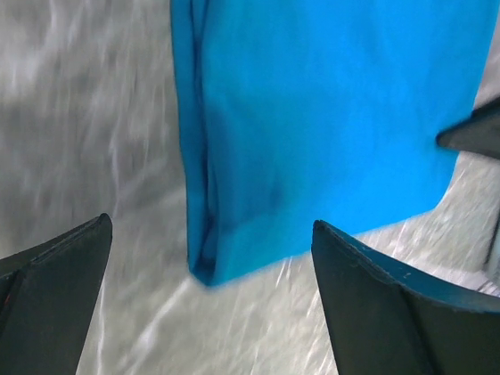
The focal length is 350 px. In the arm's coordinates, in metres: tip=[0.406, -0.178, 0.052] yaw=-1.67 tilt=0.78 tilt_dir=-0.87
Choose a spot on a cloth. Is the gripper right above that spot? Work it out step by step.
Cloth: at (321, 77)
Where the gripper would land: (171, 197)
Error right in the image ≈ 0.078 m
Error up in the image ≈ 0.058 m
Image right, in the arm's axes = (cos(yaw), sin(yaw)) = (cos(-1.67), sin(-1.67)) = (-0.099, -0.995)
Image up, in the arm's axes = (-sin(yaw), cos(yaw)) = (0.995, -0.099)
Move = error right · image right + error up · image up = 0.078 · (-0.099, -0.995) + 0.058 · (0.995, -0.099) = (0.050, -0.083) m
Target = tip + move = (0.406, -0.178) + (0.050, -0.083) = (0.456, -0.261) m
Distance to move = √(0.050² + (-0.083)²) = 0.097 m
Lined up (within 0.02 m)? 0.097 ≥ 0.02, so no
